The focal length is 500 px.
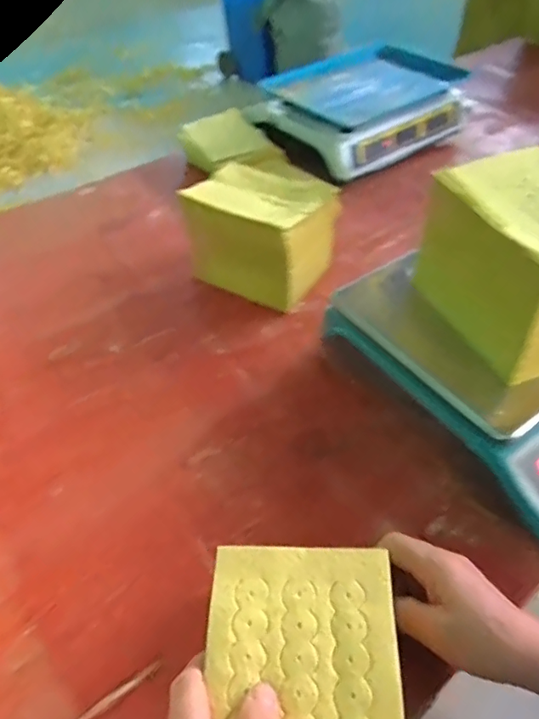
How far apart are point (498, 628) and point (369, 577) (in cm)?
9.7

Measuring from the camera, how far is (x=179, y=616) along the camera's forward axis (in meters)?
0.43

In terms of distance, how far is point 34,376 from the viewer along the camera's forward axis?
59.9cm

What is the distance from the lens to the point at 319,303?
2.108ft

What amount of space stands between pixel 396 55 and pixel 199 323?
0.62 metres

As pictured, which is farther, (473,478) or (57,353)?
(57,353)

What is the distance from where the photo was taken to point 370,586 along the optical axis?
0.33 meters

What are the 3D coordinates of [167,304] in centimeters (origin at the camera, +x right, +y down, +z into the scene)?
(-13.9, -7.5, 69.1)

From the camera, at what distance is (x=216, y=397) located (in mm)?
573

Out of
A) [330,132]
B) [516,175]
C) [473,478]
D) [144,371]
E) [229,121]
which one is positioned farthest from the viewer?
[229,121]

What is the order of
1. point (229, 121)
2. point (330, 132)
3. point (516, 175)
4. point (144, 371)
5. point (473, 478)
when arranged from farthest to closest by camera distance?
point (229, 121)
point (330, 132)
point (144, 371)
point (473, 478)
point (516, 175)

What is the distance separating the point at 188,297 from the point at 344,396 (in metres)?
0.28

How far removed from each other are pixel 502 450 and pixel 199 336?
0.37 m

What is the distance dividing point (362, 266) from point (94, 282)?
37.0cm

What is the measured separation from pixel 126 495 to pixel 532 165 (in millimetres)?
484

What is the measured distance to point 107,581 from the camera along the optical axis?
442 mm

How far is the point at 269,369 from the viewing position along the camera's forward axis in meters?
0.59

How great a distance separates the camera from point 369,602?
12.60 inches

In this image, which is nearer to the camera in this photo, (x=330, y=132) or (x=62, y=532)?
(x=62, y=532)

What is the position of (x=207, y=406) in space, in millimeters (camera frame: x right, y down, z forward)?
(-69, 53, 565)

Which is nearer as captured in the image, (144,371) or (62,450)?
(62,450)

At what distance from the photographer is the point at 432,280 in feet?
1.64

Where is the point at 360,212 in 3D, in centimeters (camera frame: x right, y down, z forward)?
(15.3, -24.7, 84.6)
